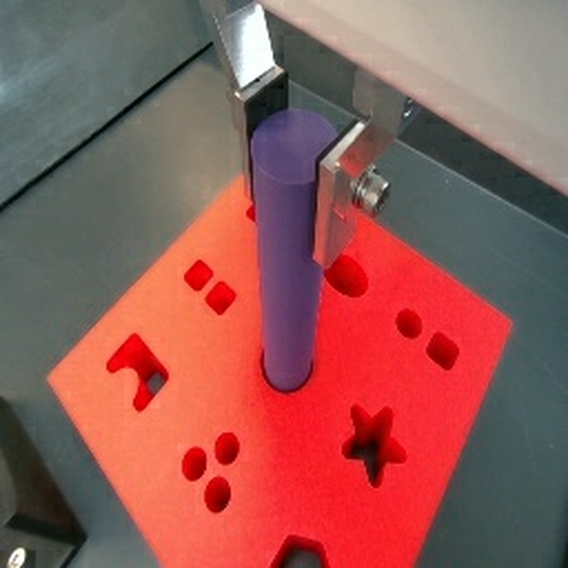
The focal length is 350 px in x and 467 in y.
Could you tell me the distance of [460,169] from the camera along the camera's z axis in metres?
0.372

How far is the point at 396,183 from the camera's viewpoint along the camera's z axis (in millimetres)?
375

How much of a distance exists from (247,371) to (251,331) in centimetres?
2.3

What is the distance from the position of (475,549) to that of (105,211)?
39.7cm

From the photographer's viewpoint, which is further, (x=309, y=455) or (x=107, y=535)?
(x=107, y=535)

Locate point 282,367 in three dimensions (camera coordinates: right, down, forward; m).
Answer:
(0.003, 0.036, 0.202)

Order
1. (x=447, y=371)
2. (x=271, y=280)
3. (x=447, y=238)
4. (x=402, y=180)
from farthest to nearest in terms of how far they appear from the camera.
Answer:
(x=402, y=180) → (x=447, y=238) → (x=447, y=371) → (x=271, y=280)

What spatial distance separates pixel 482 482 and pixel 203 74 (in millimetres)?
474

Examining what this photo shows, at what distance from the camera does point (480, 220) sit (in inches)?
13.68

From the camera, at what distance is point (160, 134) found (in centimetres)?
42.7

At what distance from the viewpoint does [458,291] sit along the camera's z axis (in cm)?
25.5

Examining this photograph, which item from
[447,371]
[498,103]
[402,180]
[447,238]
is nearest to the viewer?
[498,103]

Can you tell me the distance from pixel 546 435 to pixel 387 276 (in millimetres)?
147

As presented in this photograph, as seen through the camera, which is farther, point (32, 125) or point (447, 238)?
point (32, 125)

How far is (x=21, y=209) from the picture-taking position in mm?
378

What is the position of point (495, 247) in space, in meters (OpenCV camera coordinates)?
(0.211, -0.027, 0.333)

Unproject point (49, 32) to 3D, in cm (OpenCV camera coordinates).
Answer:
(-26.9, -22.3, 40.6)

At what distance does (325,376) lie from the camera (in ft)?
0.754

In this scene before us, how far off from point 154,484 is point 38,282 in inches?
8.82

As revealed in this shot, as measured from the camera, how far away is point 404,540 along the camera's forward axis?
7.36 inches

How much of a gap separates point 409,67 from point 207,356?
0.196 metres

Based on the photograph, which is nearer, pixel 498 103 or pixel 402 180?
pixel 498 103

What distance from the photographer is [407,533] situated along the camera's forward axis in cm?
18.8
